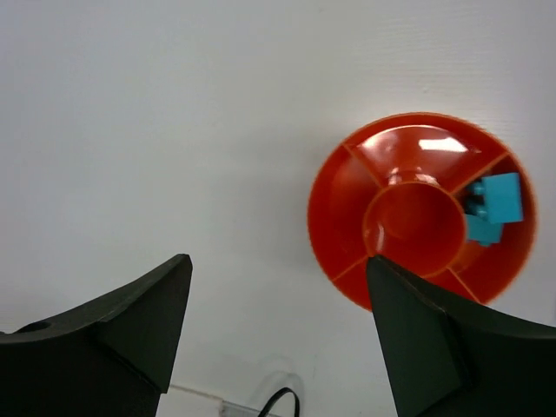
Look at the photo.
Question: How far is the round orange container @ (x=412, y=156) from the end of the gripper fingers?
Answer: 19.1 centimetres

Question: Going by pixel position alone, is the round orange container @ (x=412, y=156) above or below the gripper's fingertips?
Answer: above

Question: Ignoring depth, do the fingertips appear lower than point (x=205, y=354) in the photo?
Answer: no

